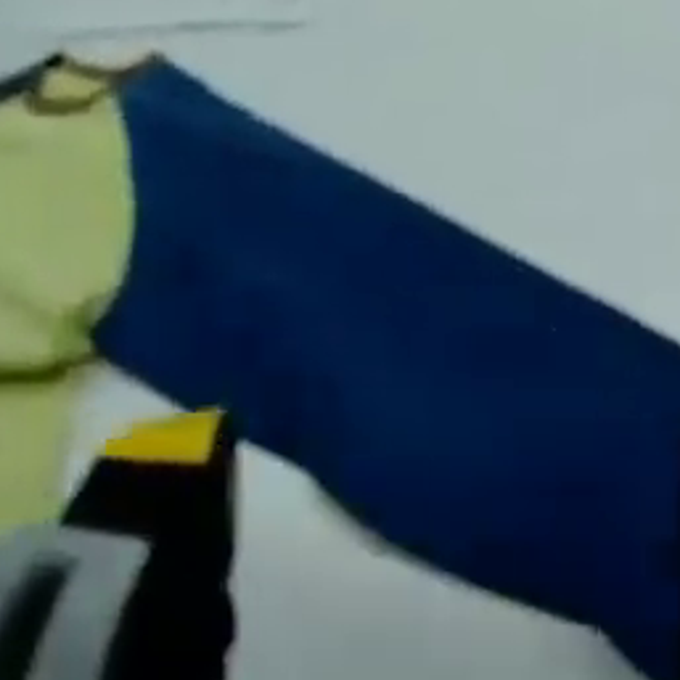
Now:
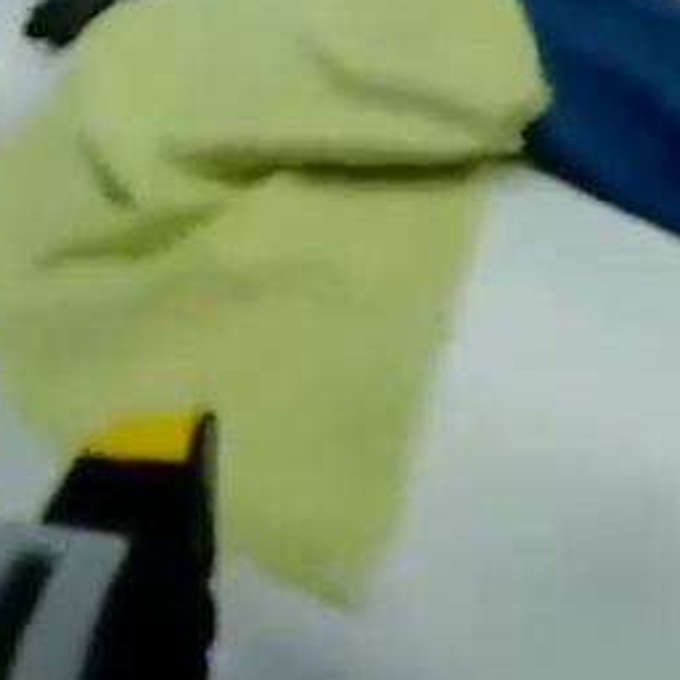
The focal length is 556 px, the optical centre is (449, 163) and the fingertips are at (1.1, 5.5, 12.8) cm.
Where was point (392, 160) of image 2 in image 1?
[2, 368]
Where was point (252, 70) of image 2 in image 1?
out of view
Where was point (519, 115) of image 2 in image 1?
[89, 316]
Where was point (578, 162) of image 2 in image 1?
[144, 359]
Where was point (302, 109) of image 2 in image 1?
out of view
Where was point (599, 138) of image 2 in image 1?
[163, 329]
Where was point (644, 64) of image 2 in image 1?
[226, 228]
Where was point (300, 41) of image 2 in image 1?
out of view
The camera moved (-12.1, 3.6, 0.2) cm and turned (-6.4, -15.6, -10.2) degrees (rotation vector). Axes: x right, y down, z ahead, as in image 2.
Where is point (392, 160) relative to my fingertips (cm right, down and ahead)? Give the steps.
Same point in image 1: (2, 368)
Lens distortion: too large to triangulate
Depth ≈ 21.8 cm
Right of the camera = (x − centre x) × depth ÷ focal length = (392 − 449) × 21.8 ÷ 556 = -2.2 cm
Down from the camera = (y − centre y) × depth ÷ focal length = (160 − 163) × 21.8 ÷ 556 = -0.1 cm
From the fingertips = (right, down, depth) − fingertips = (-2.2, -0.1, 21.8) − (1.1, 5.5, 12.8) = (-3.3, -5.6, 9.0) cm
Between the fingers? no
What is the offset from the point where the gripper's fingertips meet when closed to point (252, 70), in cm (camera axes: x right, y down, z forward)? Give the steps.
Same point in image 1: out of view, so can't triangulate
Depth ≈ 27.9 cm
Right of the camera ≈ -10.4 cm
Down from the camera ≈ -5.0 cm
From the fingertips = (right, down, depth) − fingertips = (-10.4, -5.0, 27.9) − (1.1, 5.5, 12.8) = (-11.5, -10.5, 15.1) cm
Between the fingers? no
